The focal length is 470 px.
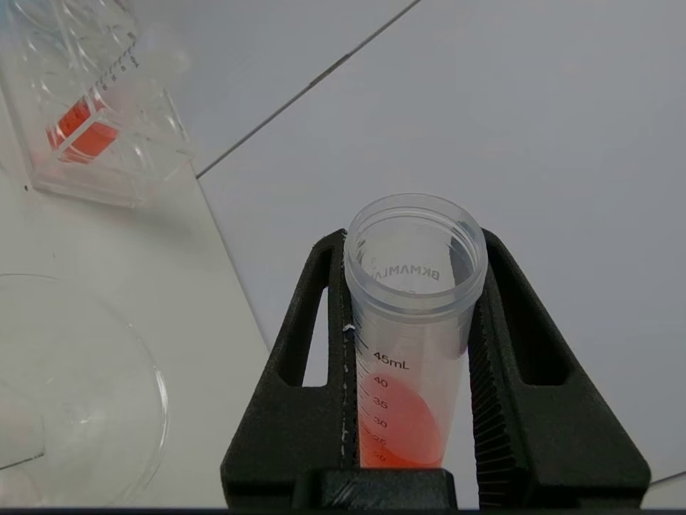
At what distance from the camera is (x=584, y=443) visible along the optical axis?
0.225 ft

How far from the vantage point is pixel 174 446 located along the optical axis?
11.35 inches

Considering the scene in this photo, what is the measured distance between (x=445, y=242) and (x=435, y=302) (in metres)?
0.02

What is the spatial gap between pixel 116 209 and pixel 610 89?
371 mm

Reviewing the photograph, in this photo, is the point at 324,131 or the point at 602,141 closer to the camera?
the point at 602,141

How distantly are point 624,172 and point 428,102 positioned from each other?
0.513 ft

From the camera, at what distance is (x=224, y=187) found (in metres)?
0.46

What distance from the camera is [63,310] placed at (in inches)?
6.62

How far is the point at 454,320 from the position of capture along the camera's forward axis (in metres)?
0.10

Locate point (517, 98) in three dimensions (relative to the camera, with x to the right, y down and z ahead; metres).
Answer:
(0.132, -0.120, 0.346)

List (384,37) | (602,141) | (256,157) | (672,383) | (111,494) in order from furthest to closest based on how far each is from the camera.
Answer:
(256,157) → (384,37) → (602,141) → (672,383) → (111,494)

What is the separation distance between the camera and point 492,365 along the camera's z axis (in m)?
0.09

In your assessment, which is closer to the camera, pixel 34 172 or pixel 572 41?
pixel 34 172

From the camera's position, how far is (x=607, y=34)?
0.32 m

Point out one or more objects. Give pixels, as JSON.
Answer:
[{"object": "clear test tube", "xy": [407, 342]}, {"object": "clear beaker", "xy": [50, 373]}]

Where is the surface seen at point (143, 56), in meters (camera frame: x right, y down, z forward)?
(-0.117, -0.118, 0.280)

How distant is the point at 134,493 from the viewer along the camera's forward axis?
251 millimetres

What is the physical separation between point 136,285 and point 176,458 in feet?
0.40
